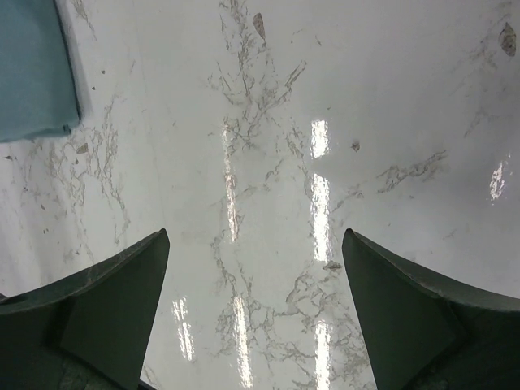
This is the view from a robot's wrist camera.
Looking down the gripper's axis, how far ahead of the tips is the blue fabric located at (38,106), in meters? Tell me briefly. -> Looks like 0.169m.
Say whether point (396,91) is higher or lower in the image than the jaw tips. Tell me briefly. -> In the image, point (396,91) appears higher than the jaw tips.
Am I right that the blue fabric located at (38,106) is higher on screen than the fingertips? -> Yes.
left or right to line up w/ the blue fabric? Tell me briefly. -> Left, no doubt.
